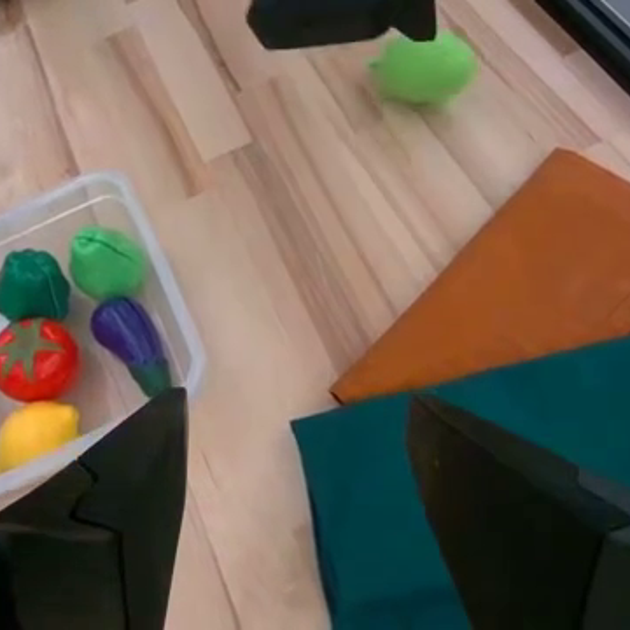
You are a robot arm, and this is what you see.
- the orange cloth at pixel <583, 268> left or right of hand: right
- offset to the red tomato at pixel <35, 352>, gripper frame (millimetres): 133 to the left, 83 down, 218 forward
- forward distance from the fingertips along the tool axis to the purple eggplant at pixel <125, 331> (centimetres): 23.4
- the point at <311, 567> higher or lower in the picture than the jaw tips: lower
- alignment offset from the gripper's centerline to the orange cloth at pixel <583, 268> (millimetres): 202 to the right, 36 down
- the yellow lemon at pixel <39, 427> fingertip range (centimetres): 26.1
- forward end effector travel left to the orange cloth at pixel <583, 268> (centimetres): 24.2
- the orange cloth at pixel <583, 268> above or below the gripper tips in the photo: above
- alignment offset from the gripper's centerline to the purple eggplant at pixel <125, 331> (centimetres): 8.2 to the left, 7.5 down
